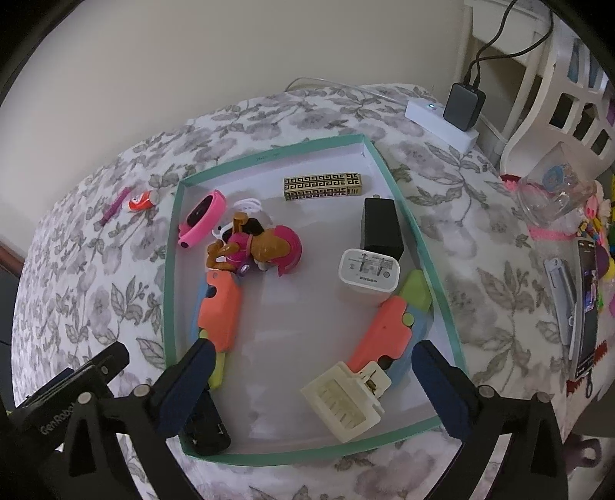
After img = np.flipud(img), which side of the black adapter is the toy dog on, left or right?
Answer:
left
Moving straight at a fixed speed, which of the patterned bar or the cream clip would take the camera fewer seconds to touch?
Answer:
the cream clip
From the camera's view, is the claim 'the black adapter is not right of the pink watch' mistaken?
Answer:
yes
In standard image coordinates, where y grows downward, which of the black adapter or the cream clip has the smaller y value?
Answer:
the black adapter
Say the pink watch is blown rightward. Does it drift toward the middle or the edge of the image?
Answer:
the middle
Suppose the cream clip and the patterned bar were aligned directly in front of the lens, one behind the other. Which would hide the other, the cream clip or the patterned bar?
Answer:
the cream clip
